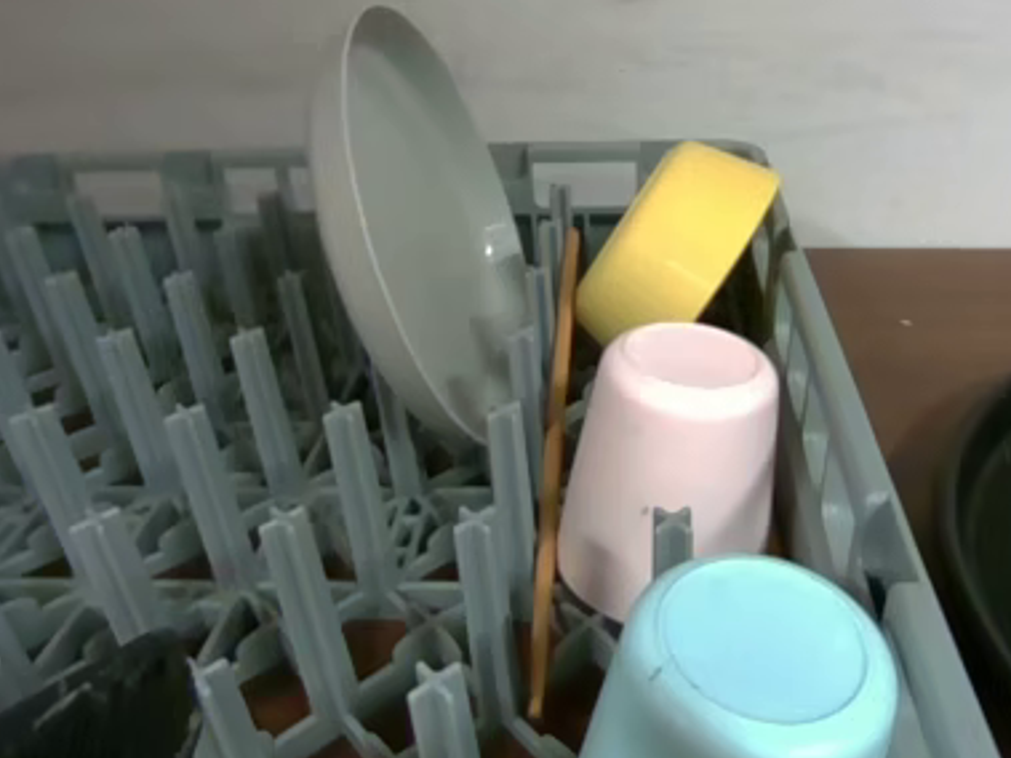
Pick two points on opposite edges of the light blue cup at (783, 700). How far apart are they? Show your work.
Physical size ≈ 6.2 cm
Edge pixels: (598, 700), (894, 700)
Size in pixels = 894 - 598 = 296 px
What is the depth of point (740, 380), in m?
0.264
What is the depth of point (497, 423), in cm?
27.9
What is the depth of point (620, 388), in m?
0.265
